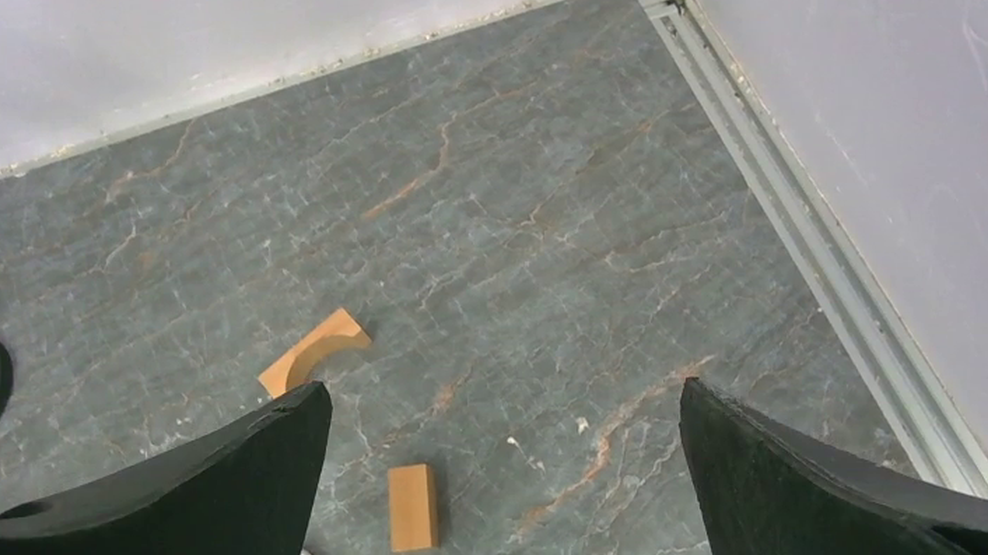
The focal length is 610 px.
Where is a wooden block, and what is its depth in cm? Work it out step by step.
Pixel: (412, 506)
Opposite edges: (409, 465), (416, 550)
Size in pixels = √((416 − 409)² + (550 − 465)²) = 85 px
Real size ≈ 5.0 cm
Depth = focal length × real size ÷ size in pixels = 610 × 5.0 ÷ 85 = 35.9 cm
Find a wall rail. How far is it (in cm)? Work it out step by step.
Pixel: (813, 253)
Opposite edges: (797, 263), (845, 233)
Size in pixels = √((845 − 797)² + (263 − 233)²) = 57 px
Real size ≈ 4.2 cm
Depth = focal length × real size ÷ size in pixels = 610 × 4.2 ÷ 57 = 44.9 cm
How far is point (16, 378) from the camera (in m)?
0.462
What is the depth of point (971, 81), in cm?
31.9
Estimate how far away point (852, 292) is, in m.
0.417
